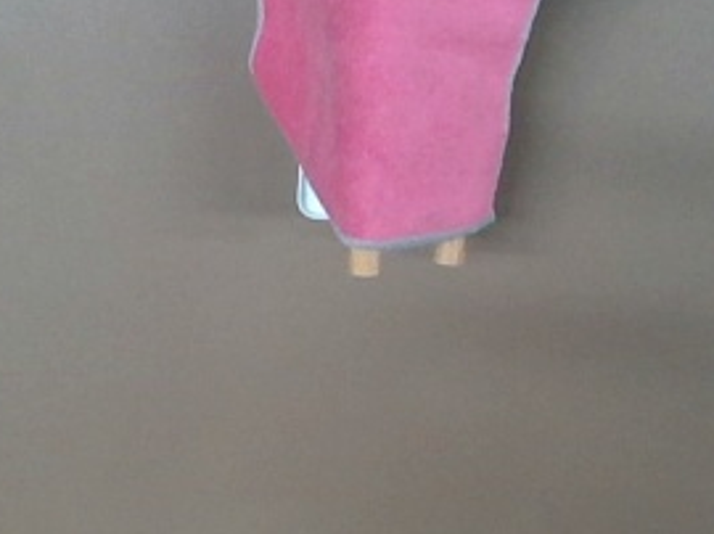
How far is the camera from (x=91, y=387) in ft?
2.01

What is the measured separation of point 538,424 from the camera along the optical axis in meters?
0.61

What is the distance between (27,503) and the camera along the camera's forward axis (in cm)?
63.2

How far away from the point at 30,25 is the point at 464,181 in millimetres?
263

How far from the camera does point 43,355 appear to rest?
608 mm

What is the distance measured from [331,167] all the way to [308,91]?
2.23 inches

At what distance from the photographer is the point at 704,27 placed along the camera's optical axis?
1.821ft

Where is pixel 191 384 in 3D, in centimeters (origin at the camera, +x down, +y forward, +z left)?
(7.0, 61.1, 9.8)

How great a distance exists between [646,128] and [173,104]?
0.865ft

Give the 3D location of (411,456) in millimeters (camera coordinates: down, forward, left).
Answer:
(114, 619, -33)

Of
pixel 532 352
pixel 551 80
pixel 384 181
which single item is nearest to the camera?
pixel 384 181

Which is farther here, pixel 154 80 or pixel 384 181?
pixel 154 80

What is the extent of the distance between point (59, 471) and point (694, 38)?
1.471 ft

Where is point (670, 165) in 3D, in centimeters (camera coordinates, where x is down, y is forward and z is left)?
(-5.7, 57.4, -17.5)

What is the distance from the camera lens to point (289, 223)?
58.6 centimetres

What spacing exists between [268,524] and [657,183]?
0.31 m

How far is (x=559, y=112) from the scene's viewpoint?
1.863ft

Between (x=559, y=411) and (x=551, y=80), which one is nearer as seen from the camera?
(x=551, y=80)

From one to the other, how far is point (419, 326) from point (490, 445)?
0.283 feet

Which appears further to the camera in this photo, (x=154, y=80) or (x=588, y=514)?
(x=588, y=514)

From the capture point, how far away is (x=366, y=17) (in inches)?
16.87

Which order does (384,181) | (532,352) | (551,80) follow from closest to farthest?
(384,181), (551,80), (532,352)

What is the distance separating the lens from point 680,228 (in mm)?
582
